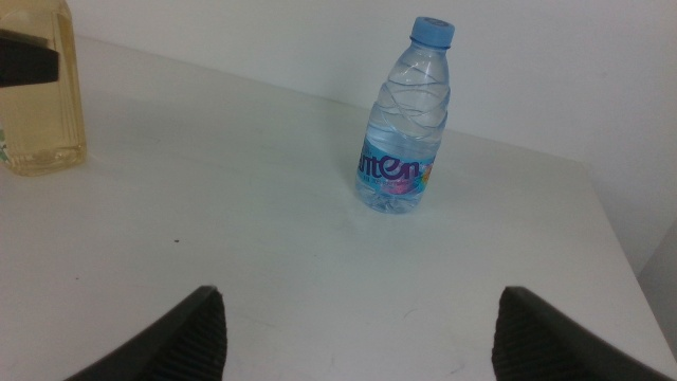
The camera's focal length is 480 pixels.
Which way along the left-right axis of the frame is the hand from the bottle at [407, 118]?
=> left
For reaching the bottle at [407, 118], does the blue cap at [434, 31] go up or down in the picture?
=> down
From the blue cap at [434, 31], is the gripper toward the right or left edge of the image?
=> left
